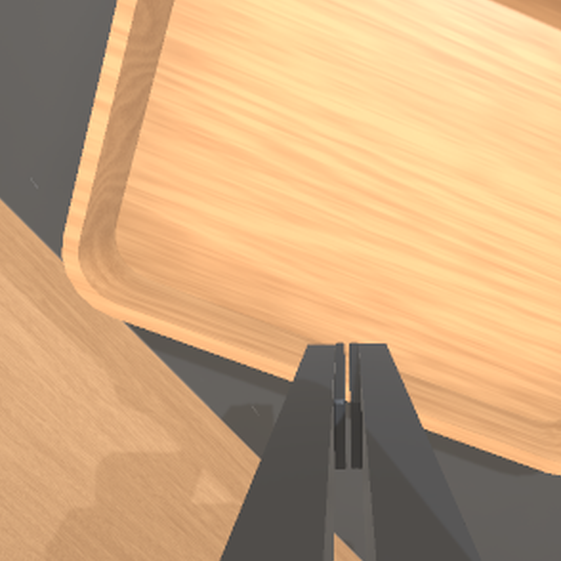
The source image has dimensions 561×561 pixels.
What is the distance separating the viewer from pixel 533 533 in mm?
278

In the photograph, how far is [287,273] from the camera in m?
0.246

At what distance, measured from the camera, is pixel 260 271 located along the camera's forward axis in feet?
0.813

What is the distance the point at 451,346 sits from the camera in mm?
244

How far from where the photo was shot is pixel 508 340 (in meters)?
0.238

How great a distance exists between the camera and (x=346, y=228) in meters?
0.233

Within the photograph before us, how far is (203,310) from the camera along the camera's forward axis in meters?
0.248

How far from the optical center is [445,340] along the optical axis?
24.3 centimetres
